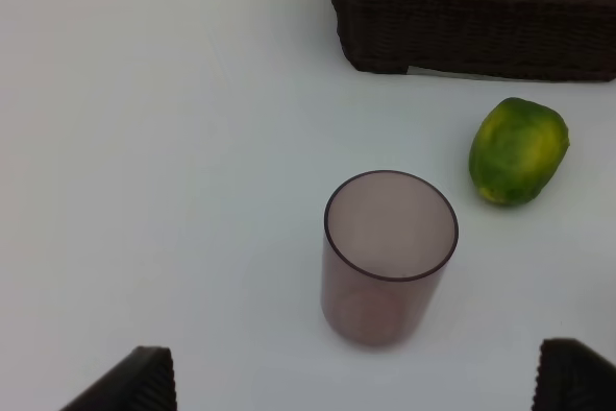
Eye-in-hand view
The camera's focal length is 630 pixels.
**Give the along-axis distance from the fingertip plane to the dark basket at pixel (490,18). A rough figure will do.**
About 39 cm

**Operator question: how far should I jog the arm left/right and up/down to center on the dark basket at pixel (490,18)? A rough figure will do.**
11 cm to the right, 2 cm up

